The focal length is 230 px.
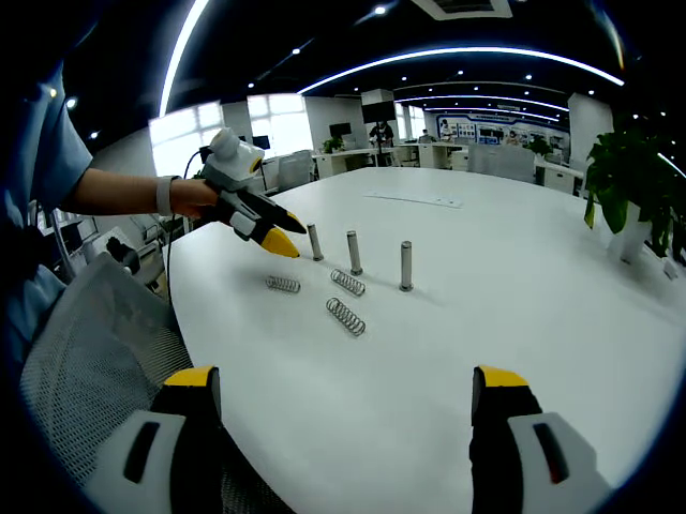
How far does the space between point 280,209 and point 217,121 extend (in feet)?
16.487

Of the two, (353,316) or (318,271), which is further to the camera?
(318,271)

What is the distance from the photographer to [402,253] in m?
0.241

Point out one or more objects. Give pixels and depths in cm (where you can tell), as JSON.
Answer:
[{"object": "mesh chair", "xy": [97, 352]}, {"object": "springs", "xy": [345, 316], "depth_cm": 22.8}, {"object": "pins", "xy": [354, 252], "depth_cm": 29.1}]

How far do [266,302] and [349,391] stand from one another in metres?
0.167

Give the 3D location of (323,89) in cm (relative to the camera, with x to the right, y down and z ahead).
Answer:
(-61.4, -440.4, 440.9)

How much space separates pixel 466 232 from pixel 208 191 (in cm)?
42.2

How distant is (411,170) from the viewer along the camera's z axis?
1.003 metres

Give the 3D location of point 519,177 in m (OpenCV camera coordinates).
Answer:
(0.993, -0.506, 0.958)

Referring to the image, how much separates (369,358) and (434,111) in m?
8.059

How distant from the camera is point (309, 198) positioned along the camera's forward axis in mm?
740

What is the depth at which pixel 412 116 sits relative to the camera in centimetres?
577.9

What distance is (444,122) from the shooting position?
576.1cm

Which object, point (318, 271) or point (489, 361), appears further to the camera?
point (318, 271)

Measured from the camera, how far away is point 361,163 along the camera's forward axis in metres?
4.015

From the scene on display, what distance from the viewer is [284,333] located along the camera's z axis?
0.744 ft

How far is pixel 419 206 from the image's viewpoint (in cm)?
52.6

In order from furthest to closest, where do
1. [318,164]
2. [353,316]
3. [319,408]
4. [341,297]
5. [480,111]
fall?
[480,111] > [318,164] > [341,297] > [353,316] > [319,408]
